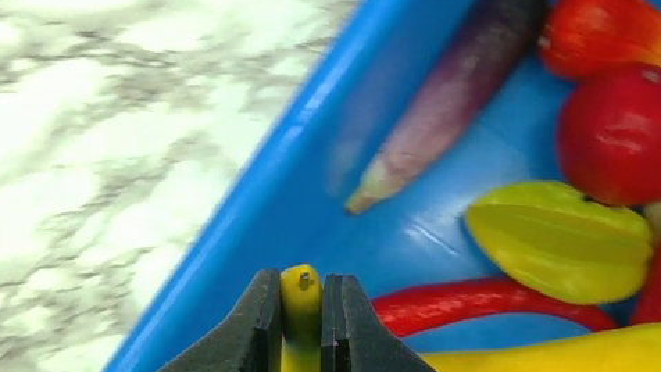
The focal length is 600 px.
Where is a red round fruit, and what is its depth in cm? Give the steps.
Location: (632, 117)
Opposite edges: (631, 64), (631, 204)
Apparent size = 204 - 64 = 140 px
Physical size ~ 7.1 cm
Distance from the camera = focal length * physical size / apparent size = 600 * 7.1 / 140 = 30.4 cm
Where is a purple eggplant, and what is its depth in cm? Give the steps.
Location: (497, 34)
Opposite edges: (425, 81), (477, 114)
Apparent size = sqrt((477 - 425)**2 + (114 - 81)**2) = 62 px
Physical size ~ 3.4 cm
Distance from the camera = focal length * physical size / apparent size = 600 * 3.4 / 62 = 32.9 cm
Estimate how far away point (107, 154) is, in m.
0.394
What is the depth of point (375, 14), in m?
0.253
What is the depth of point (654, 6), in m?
0.322
